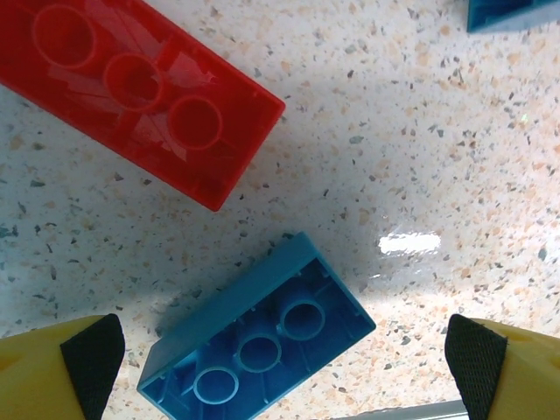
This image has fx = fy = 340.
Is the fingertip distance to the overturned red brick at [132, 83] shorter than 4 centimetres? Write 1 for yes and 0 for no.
0
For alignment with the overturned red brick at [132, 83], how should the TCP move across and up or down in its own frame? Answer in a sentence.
The sideways and vertical offset from the gripper's axis to the overturned red brick at [132, 83] is 3.5 centimetres to the left and 6.3 centimetres up.
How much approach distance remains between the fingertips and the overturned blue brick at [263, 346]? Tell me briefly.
Estimated 0.9 centimetres.
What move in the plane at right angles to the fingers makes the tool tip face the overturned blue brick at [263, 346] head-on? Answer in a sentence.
Shift 0.7 centimetres to the left and 1.4 centimetres down.
